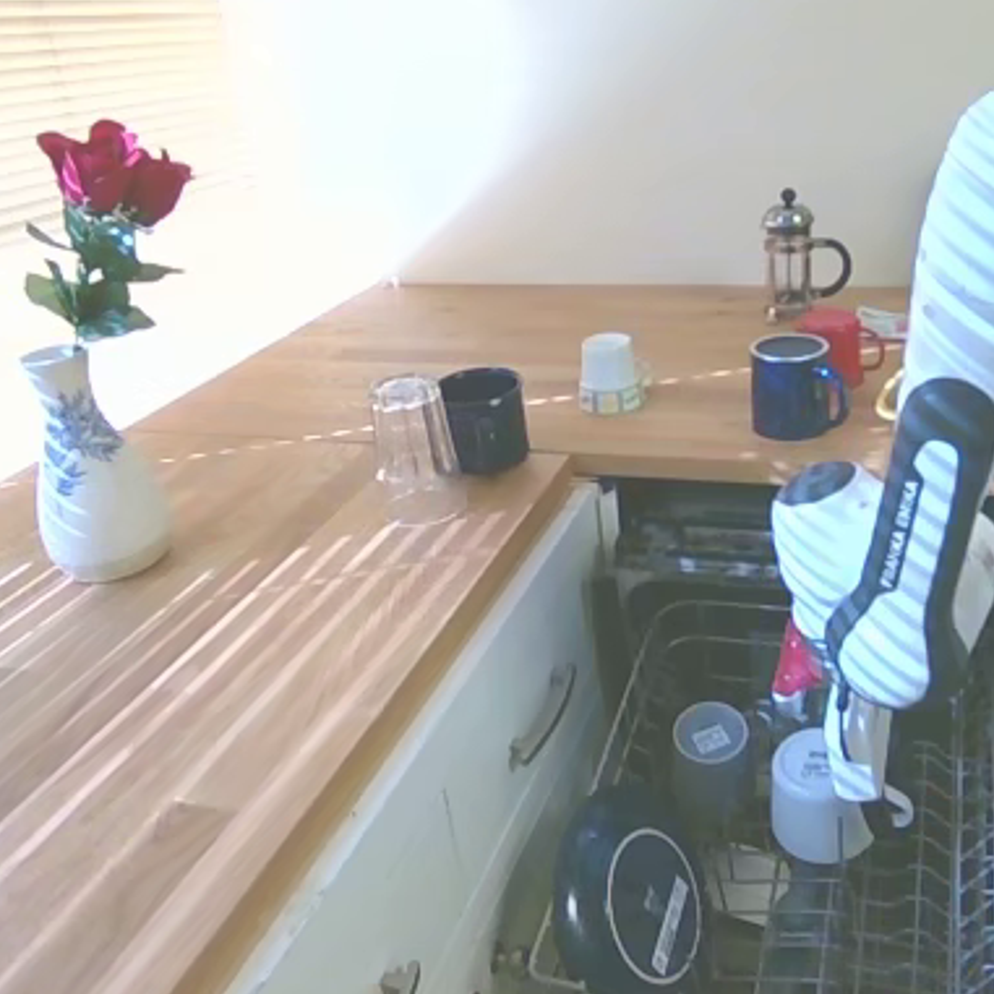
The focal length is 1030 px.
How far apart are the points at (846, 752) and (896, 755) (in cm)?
20.1
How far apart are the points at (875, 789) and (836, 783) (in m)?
0.031
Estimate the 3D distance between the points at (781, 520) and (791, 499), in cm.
1.8
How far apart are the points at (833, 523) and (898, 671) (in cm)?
12.9
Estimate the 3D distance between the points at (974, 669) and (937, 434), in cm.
17.6
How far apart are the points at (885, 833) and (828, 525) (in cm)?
32.0
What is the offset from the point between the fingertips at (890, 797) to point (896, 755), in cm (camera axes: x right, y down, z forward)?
1.2, -3.0, 2.7
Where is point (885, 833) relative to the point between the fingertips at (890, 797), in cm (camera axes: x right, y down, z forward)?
-1.6, 1.6, -4.4
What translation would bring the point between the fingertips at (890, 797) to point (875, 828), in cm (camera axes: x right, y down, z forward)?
-2.5, 1.1, -4.5
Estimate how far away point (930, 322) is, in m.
0.666
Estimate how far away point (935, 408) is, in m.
0.648
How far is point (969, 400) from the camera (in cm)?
63.7
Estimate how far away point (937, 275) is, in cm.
65.7
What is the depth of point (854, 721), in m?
0.822
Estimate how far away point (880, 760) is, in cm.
85.3
